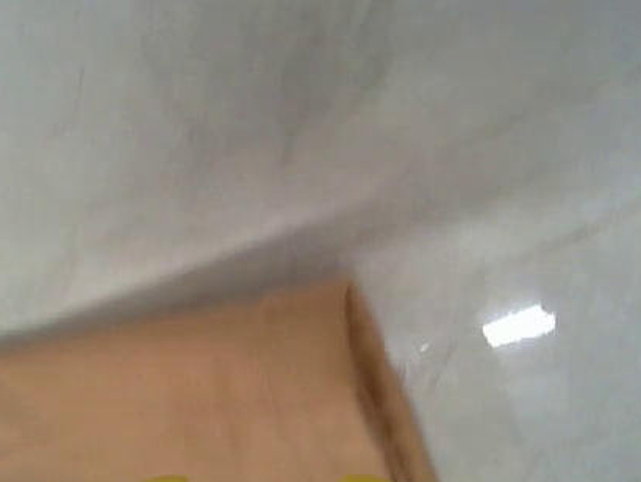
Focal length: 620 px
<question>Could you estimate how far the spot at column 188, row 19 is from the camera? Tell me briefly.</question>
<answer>Close to 11.1 cm.</answer>
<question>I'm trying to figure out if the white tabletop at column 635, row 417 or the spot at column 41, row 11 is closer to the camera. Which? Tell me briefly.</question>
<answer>Should be the spot at column 41, row 11.</answer>
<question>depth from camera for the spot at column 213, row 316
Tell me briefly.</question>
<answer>About 12.9 cm.</answer>
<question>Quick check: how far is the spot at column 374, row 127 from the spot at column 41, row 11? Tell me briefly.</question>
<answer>6.5 cm</answer>
